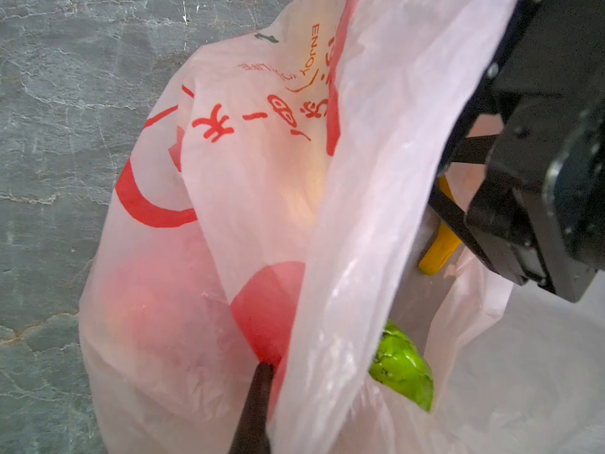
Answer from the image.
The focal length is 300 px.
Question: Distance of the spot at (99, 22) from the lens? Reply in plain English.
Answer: Approximately 7.0 inches.

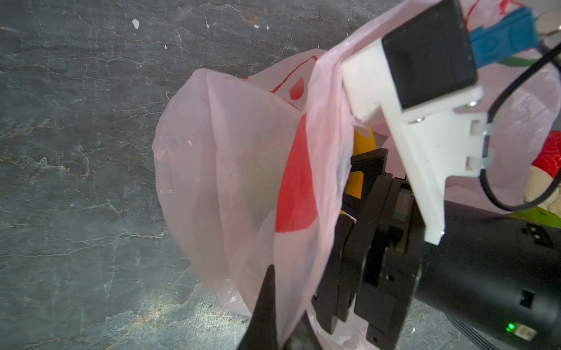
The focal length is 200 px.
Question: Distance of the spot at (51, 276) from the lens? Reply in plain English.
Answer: Approximately 6.2 inches.

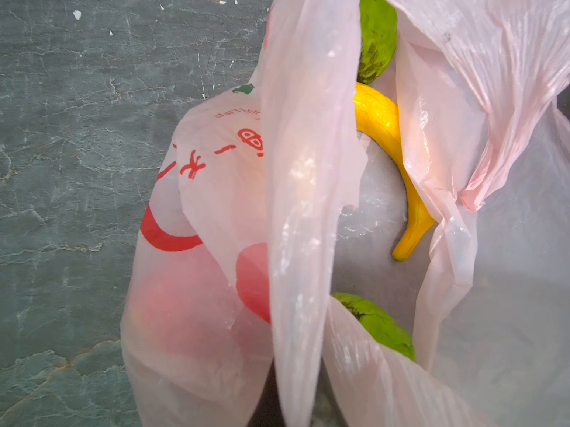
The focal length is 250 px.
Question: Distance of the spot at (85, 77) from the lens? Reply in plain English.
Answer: Approximately 8.4 inches.

